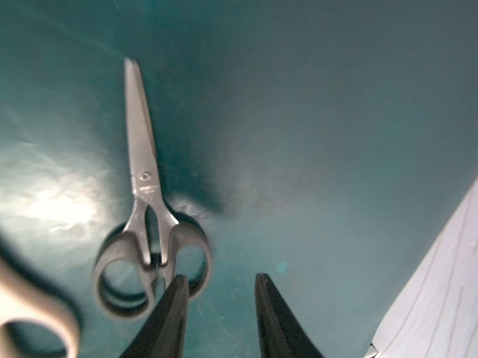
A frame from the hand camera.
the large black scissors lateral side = left
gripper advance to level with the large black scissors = 0.9 cm
